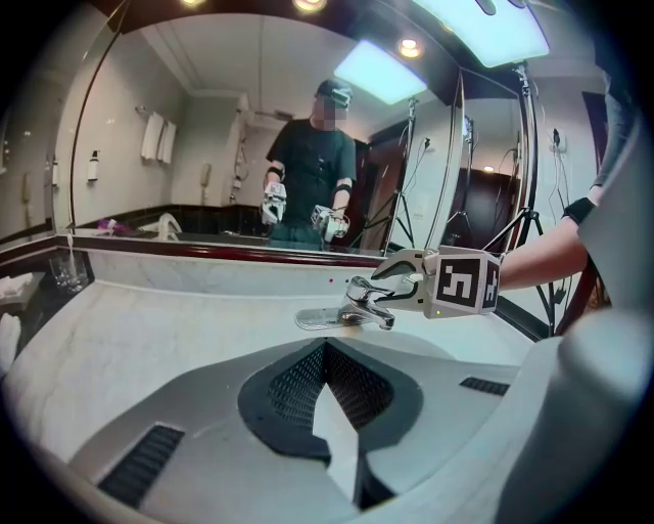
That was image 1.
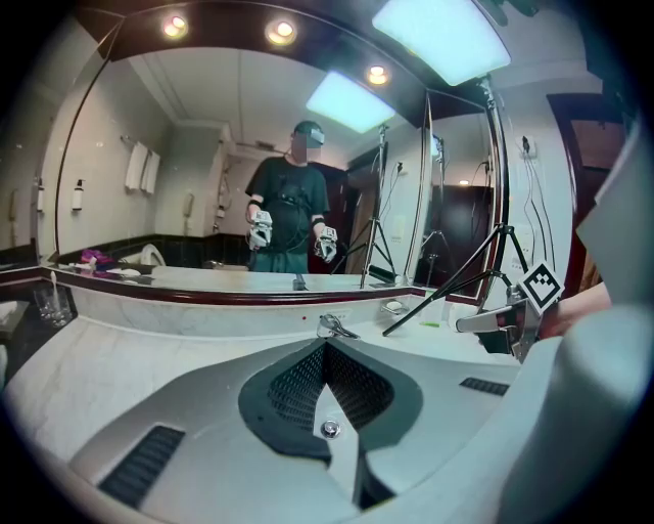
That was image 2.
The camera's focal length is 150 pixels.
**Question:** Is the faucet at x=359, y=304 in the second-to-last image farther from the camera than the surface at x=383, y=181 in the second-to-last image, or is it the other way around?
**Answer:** I'd go with the surface at x=383, y=181 in the second-to-last image.

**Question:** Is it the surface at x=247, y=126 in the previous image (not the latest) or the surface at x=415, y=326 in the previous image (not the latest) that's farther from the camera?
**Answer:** Looks like the surface at x=247, y=126 in the previous image (not the latest).

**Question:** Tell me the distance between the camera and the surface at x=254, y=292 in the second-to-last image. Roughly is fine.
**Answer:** Looks like 14 inches.

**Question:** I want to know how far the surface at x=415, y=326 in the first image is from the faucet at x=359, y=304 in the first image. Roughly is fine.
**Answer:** approx 8 inches

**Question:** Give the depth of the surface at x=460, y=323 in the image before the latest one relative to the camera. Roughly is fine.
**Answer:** The surface at x=460, y=323 in the image before the latest one sits about 16 inches away.

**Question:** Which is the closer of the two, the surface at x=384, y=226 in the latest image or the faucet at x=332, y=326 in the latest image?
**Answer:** The faucet at x=332, y=326 in the latest image, it seems.

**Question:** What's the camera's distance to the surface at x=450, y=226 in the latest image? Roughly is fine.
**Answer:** That's 29 inches.

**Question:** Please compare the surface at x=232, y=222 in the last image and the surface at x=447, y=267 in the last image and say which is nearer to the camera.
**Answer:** The surface at x=447, y=267 in the last image is closer.

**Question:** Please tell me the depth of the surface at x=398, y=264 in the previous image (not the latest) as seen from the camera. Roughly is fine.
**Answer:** It's 10 inches away.

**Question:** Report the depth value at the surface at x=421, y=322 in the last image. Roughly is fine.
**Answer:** 22 inches, roughly.

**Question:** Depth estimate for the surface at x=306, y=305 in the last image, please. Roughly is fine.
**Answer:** I'd say 16 inches.

